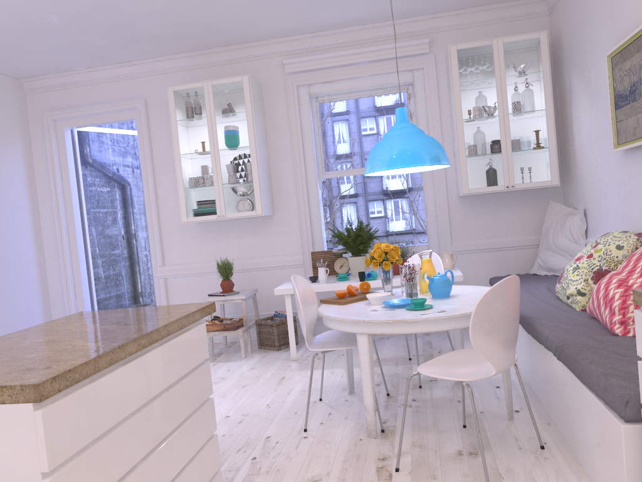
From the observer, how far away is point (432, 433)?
2.87 m

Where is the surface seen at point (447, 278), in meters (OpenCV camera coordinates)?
(0.74, 0.22, 3.24)

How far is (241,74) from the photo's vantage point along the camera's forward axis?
554 cm

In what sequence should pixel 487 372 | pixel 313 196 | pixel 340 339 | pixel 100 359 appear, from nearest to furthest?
pixel 100 359 → pixel 487 372 → pixel 340 339 → pixel 313 196

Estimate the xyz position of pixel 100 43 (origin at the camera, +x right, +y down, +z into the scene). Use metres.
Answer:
(-2.00, -1.79, 5.05)

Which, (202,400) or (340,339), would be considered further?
(340,339)

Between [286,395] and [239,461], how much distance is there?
986mm

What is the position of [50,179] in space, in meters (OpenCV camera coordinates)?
(-2.87, -0.65, 5.91)

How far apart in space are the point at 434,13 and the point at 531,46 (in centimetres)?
96

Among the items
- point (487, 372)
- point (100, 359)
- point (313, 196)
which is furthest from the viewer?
point (313, 196)

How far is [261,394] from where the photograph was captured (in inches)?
150

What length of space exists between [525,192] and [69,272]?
187 inches

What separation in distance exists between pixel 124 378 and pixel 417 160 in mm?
2226

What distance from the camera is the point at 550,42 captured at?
5.04 meters

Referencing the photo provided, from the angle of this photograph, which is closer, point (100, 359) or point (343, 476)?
point (100, 359)

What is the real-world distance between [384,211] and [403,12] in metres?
4.02

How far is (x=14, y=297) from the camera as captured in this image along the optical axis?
5.53 metres

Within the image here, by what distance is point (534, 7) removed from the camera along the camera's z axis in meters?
5.04

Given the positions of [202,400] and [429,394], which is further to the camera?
[429,394]

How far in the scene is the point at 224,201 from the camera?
5.24m

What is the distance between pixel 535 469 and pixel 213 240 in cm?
400

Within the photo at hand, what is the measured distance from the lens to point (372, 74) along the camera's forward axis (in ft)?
17.5

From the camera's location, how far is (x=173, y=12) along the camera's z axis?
451 centimetres
